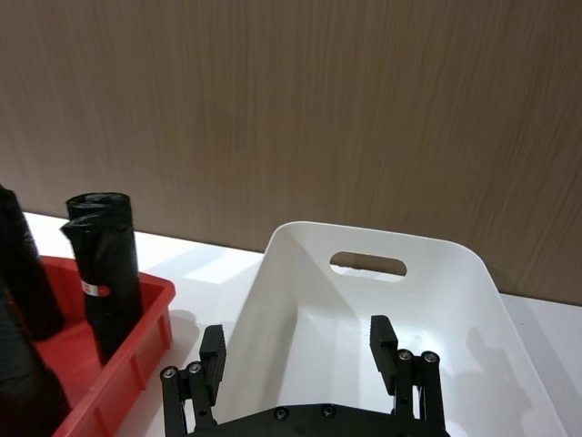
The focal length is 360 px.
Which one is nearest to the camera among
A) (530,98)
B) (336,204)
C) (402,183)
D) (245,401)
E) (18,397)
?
(18,397)

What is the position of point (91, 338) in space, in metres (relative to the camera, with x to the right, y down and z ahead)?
(-0.203, 0.122, 0.364)

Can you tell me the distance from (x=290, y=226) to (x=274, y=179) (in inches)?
4.35

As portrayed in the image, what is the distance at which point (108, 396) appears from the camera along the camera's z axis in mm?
266

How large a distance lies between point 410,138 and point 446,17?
116mm

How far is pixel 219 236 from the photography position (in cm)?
51.8

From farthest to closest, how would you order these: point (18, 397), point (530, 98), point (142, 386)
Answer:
point (530, 98)
point (142, 386)
point (18, 397)

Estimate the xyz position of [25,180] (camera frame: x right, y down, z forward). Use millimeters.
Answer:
(-403, -58, 540)

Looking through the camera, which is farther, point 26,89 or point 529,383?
point 26,89

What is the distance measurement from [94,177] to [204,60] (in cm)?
24.8

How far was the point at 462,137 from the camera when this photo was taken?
37.3 cm

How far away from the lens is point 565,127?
345mm

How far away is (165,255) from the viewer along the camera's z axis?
49.8 cm

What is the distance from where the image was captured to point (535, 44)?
0.32 m

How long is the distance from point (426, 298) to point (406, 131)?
0.18 m

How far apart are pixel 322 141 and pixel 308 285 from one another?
16.3cm

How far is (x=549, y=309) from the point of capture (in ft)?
1.44

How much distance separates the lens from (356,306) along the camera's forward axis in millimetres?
396

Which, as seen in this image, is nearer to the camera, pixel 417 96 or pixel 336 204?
pixel 417 96

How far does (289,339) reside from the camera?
0.38m

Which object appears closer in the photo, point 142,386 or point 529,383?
point 529,383

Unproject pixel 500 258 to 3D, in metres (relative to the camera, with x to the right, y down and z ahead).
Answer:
(0.258, 0.048, 0.435)

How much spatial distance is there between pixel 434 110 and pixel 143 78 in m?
0.33
